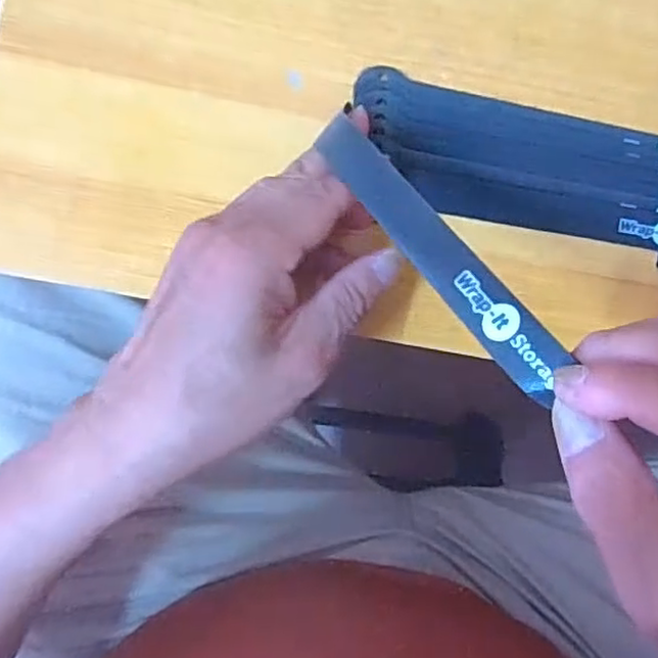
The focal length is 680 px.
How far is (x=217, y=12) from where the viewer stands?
32.4 cm

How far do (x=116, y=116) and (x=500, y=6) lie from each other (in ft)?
0.62

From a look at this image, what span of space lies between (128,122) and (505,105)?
0.582 ft

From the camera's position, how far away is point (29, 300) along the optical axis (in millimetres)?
389

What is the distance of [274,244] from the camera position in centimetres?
25.4

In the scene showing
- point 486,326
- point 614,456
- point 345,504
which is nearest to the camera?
point 614,456

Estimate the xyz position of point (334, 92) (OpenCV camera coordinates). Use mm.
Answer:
(6, -114, 321)

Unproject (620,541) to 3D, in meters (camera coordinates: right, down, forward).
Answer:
(0.085, 0.060, 0.186)

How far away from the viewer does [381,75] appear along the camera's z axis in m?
0.32

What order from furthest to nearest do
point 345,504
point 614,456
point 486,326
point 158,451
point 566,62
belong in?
1. point 345,504
2. point 566,62
3. point 158,451
4. point 486,326
5. point 614,456

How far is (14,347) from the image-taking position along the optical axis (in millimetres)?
388

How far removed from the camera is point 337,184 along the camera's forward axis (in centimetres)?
27.3

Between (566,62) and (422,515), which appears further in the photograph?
(422,515)

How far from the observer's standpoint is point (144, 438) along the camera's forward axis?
0.883 ft

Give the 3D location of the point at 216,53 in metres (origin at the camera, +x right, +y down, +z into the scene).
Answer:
(-0.049, -0.131, 0.325)

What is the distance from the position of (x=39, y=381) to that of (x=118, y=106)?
0.15m

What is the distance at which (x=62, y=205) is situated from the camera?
0.34 m

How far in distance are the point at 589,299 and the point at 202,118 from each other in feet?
0.68

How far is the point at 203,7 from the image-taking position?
324 millimetres

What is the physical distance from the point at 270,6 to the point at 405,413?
0.924ft

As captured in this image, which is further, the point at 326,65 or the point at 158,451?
the point at 326,65

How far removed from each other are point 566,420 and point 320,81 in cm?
20.5

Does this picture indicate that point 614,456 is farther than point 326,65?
No
